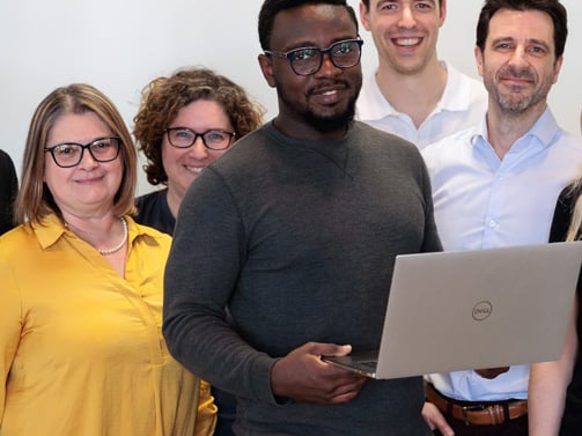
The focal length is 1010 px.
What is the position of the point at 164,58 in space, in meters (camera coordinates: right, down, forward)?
(-0.44, -0.55, 3.52)

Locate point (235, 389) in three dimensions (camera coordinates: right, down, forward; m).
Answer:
(-0.10, 0.32, 1.89)

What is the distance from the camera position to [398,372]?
1786mm

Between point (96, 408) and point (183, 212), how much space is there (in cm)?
48

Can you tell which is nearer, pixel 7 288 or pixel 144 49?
pixel 7 288

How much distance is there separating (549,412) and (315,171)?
32.3 inches

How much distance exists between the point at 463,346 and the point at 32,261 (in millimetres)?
951

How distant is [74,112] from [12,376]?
1.99 feet

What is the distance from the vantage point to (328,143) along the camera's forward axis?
6.78 feet

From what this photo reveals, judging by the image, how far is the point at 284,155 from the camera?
2.04 m

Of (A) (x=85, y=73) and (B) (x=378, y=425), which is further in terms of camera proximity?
(A) (x=85, y=73)

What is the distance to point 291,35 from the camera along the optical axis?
6.67 ft

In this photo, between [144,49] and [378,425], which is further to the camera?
[144,49]

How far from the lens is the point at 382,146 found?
2141 mm

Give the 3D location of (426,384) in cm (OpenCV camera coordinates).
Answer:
(37, 45, 272)

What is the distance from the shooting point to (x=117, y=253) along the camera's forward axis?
2343 millimetres

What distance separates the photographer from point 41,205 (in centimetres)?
230

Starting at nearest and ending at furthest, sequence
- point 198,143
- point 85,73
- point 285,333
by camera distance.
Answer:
point 285,333
point 198,143
point 85,73

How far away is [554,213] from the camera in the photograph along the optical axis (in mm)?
2430

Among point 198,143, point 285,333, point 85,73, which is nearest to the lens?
point 285,333

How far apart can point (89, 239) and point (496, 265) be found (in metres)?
0.98

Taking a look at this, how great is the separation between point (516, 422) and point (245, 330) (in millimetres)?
887

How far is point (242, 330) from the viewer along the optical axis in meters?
2.03
